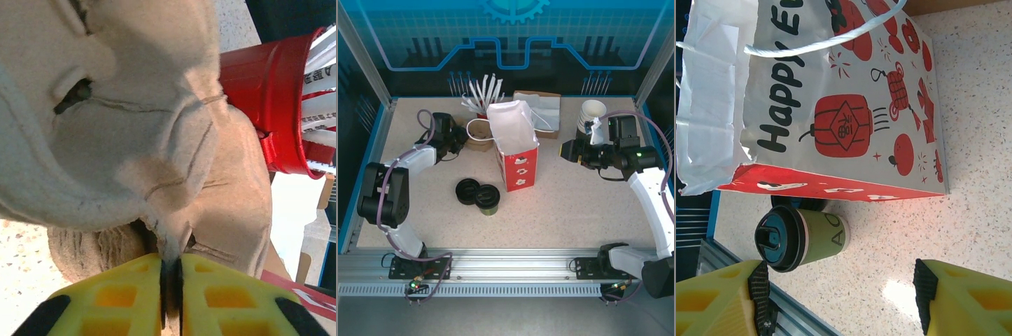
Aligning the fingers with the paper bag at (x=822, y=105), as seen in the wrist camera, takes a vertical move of 0.032 metres up.
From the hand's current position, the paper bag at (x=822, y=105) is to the left.
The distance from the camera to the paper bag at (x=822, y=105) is 0.175 metres.
